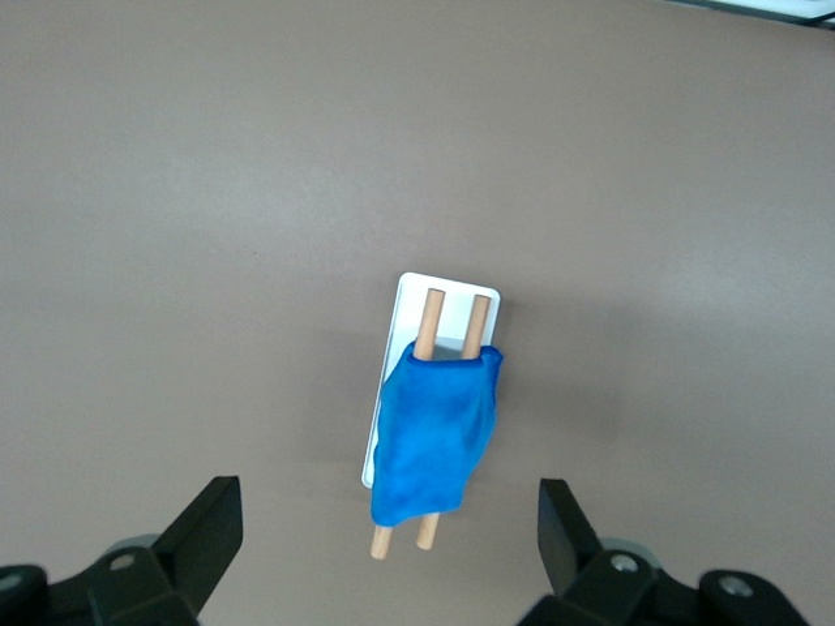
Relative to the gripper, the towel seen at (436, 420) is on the right.
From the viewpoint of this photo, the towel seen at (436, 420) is four hundred thirty-eight millimetres away.
